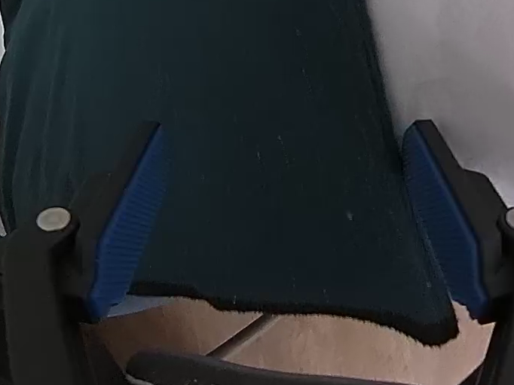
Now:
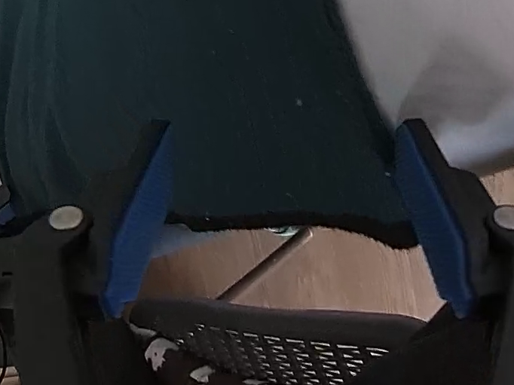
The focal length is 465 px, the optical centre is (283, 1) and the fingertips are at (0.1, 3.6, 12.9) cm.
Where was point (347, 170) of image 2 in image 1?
[391, 277]
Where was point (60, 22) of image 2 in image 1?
[82, 88]
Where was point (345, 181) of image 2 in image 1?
[388, 286]
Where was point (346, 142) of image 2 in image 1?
[392, 250]
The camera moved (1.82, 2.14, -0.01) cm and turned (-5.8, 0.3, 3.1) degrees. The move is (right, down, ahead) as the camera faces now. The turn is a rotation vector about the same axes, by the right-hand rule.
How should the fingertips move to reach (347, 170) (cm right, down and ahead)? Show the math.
Same point in image 1: (391, 277)
Lens distortion: too large to triangulate
Estimated depth: about 13.8 cm
Right of the camera: about 2.0 cm
Down from the camera: about 5.3 cm
Offset = (right, down, depth) - fingertips = (2.0, 5.3, 13.8) - (0.1, 3.6, 12.9) = (1.9, 1.7, 0.9) cm
Between the fingers? no
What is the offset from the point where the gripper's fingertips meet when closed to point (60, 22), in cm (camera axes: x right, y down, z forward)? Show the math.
Same point in image 1: (82, 88)
Lens distortion: too large to triangulate
Estimated depth: about 29.7 cm
Right of the camera: about -15.6 cm
Down from the camera: about 1.5 cm
Offset = (right, down, depth) - fingertips = (-15.6, 1.5, 29.7) - (0.1, 3.6, 12.9) = (-15.7, -2.1, 16.8) cm
Between the fingers? no
